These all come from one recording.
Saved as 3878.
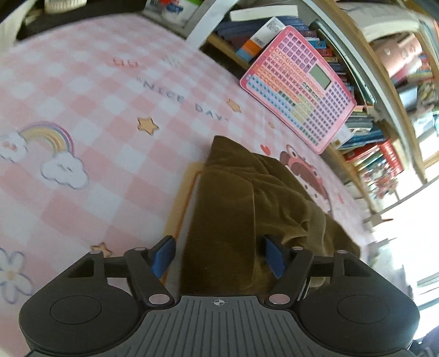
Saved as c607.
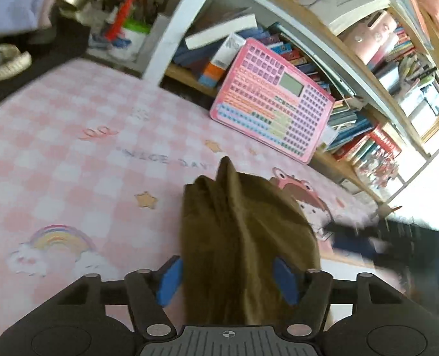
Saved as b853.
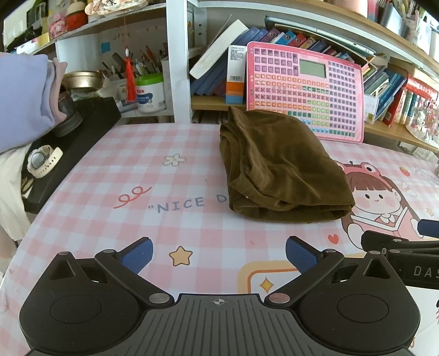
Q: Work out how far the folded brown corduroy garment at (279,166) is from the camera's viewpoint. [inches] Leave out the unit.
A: 10.3
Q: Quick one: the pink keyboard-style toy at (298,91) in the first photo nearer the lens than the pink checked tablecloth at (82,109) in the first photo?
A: no
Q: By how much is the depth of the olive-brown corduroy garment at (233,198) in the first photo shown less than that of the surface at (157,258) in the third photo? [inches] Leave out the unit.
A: 2.3
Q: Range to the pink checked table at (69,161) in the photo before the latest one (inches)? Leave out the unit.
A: 9.3
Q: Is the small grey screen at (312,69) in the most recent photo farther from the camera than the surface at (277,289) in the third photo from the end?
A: yes
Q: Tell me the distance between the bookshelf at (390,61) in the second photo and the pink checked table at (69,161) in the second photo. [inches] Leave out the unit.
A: 29.6
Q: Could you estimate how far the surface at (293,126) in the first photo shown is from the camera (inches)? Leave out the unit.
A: 19.3
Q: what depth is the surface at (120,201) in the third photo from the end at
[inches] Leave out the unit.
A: 6.0
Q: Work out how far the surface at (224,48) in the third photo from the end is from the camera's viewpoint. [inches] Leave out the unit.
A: 16.5
